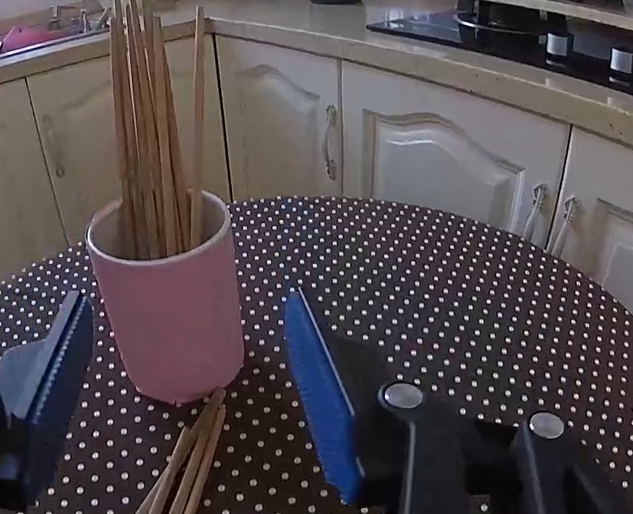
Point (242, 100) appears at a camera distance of 104.7 centimeters.
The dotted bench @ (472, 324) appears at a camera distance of 35.0 centimeters.
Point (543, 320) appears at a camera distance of 34.9 centimeters.
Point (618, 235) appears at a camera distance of 52.7 centimeters.
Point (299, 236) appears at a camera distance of 44.6 centimeters.
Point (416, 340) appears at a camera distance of 34.0 centimeters.
